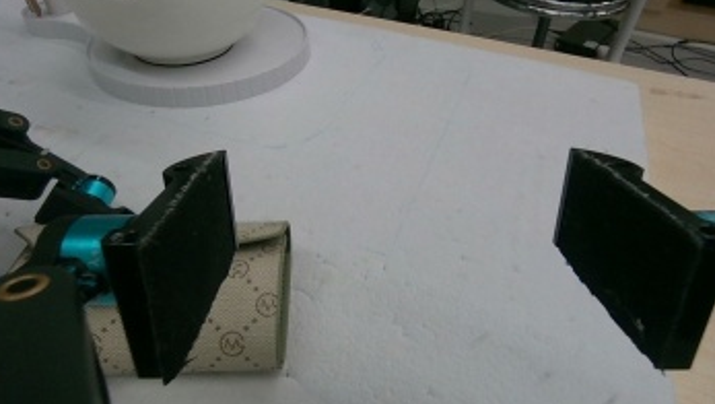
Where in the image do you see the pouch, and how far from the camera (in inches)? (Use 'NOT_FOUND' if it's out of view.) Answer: (254, 304), 6.5 inches
